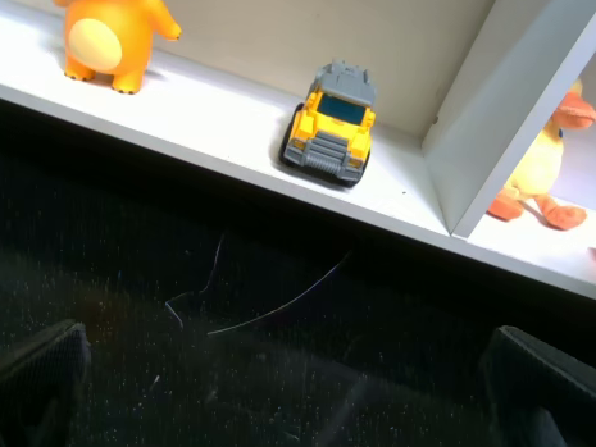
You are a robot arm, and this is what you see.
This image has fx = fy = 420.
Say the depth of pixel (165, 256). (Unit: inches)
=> about 12.9 in
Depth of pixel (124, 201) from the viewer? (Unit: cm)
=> about 36.8 cm
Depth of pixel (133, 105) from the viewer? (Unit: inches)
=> about 12.8 in
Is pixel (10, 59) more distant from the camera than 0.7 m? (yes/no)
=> no
